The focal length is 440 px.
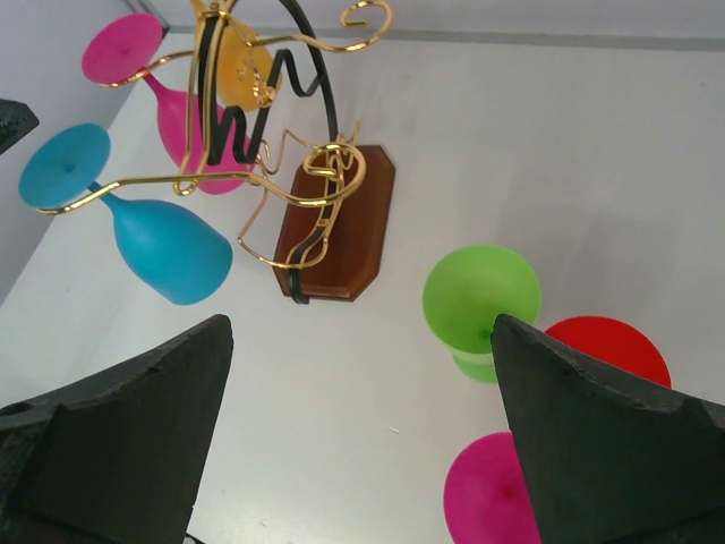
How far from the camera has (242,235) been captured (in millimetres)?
561

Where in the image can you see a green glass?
(482, 298)

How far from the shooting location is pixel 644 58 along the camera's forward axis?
0.545 meters

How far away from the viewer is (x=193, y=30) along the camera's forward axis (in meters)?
0.828

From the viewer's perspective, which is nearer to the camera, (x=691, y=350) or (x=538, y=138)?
(x=691, y=350)

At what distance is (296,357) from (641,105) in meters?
0.506

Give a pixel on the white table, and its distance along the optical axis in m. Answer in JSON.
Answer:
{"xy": [544, 136], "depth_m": 0.541}

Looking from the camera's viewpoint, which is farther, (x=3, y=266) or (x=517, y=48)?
(x=3, y=266)

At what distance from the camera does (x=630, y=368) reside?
0.938 feet

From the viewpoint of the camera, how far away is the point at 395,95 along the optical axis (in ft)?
2.065

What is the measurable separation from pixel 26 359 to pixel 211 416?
0.674 metres

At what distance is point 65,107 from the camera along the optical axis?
2.511 ft

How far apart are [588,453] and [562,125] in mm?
540

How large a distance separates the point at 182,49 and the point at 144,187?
302 millimetres

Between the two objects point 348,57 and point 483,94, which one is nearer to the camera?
point 483,94

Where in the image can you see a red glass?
[606, 350]

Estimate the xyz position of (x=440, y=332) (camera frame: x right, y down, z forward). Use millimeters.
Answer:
(53, 44, 318)

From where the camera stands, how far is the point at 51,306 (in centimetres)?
65.5

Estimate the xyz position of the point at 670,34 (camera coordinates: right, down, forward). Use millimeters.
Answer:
(377, -294, 543)

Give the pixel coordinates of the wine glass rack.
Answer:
[333,214]

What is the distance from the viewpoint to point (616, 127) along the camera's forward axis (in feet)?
1.704
